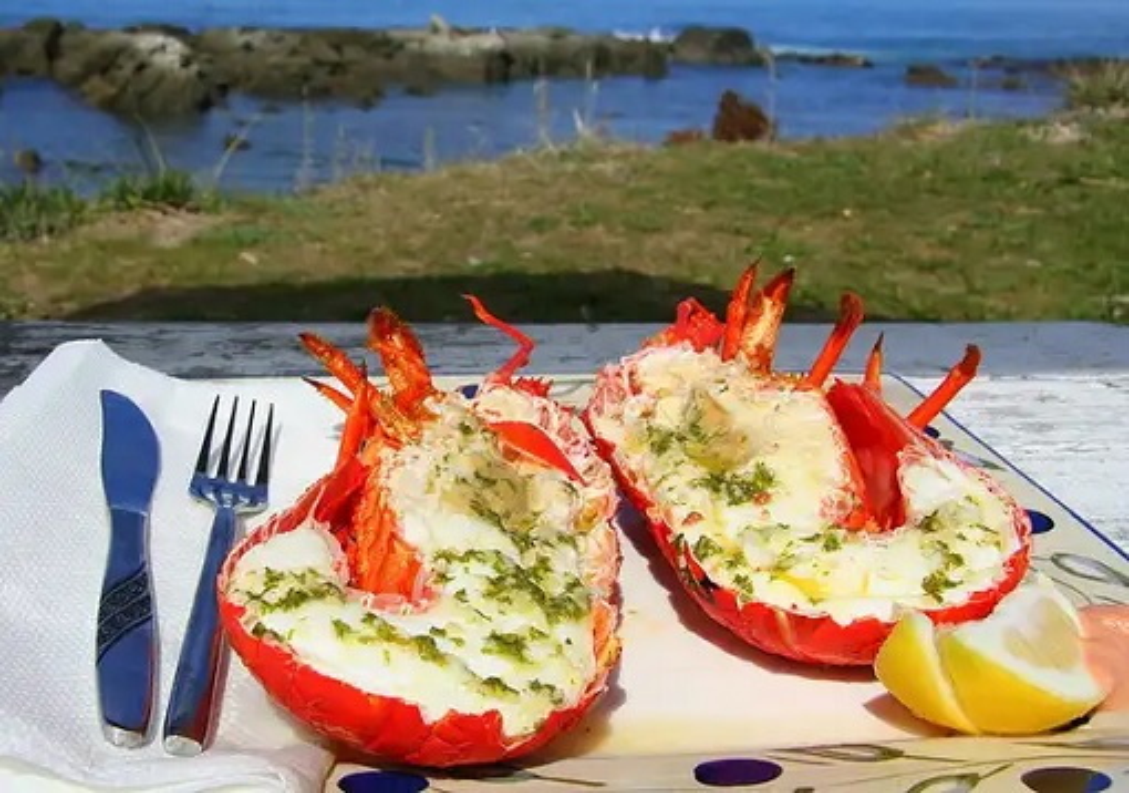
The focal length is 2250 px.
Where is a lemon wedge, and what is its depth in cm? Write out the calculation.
Location: (995, 665)
Edges: (877, 674), (1083, 658)
Size in pixels = sqrt((1083 - 877)^2 + (674 - 658)^2) = 207 px
True size ≈ 8.2 cm
Distance from the camera = focal length * true size / size in pixels = 2250 * 8.2 / 207 = 89.1 cm
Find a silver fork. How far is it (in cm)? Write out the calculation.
Location: (204, 605)
Edges: (182, 752), (253, 402)
Size in pixels = sqrt((253 - 182)^2 + (752 - 402)^2) = 357 px
True size ≈ 14.9 cm
Distance from the camera = focal length * true size / size in pixels = 2250 * 14.9 / 357 = 93.9 cm
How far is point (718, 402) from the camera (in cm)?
116.1
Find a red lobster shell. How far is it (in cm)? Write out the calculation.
Location: (430, 574)
Edges: (381, 756), (501, 326)
Size in pixels = sqrt((501 - 381)^2 + (756 - 326)^2) = 446 px
True size ≈ 19.0 cm
Distance from the camera = focal length * true size / size in pixels = 2250 * 19.0 / 446 = 95.9 cm
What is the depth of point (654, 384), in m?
1.20
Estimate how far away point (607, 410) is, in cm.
119.1
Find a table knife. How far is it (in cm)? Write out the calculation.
Location: (127, 577)
Edges: (127, 399), (127, 745)
Size in pixels = 745 - 399 = 346 px
True size ≈ 15.1 cm
Distance from the camera = focal length * true size / size in pixels = 2250 * 15.1 / 346 = 98.2 cm
